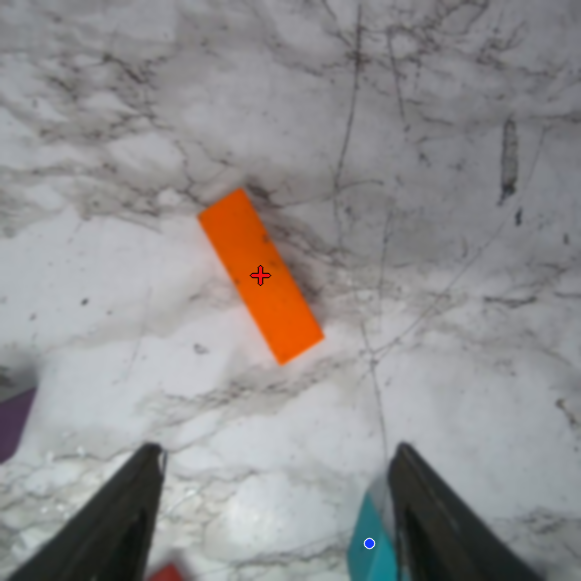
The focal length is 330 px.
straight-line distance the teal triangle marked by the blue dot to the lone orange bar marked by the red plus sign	141 mm
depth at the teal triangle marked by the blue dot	167 mm
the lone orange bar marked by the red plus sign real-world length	89 mm
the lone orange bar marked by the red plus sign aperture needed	29 mm
